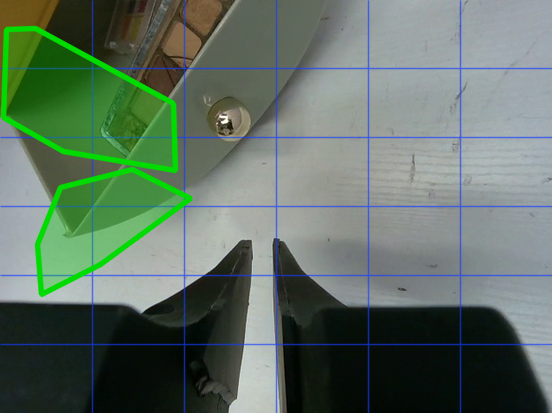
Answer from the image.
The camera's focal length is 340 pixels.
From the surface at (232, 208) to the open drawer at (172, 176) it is 0.059 m.
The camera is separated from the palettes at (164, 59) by 0.186 m.
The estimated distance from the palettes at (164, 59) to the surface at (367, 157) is 0.128 m.
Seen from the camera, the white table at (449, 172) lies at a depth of 0.179 m.
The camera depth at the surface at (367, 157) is 0.200 m.
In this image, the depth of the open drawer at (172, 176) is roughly 0.200 m.
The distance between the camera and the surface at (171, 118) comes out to 0.162 m.
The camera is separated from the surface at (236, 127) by 0.176 m.
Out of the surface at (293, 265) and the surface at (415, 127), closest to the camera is the surface at (293, 265).
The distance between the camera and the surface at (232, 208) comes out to 0.248 m.
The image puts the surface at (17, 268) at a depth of 0.405 m.
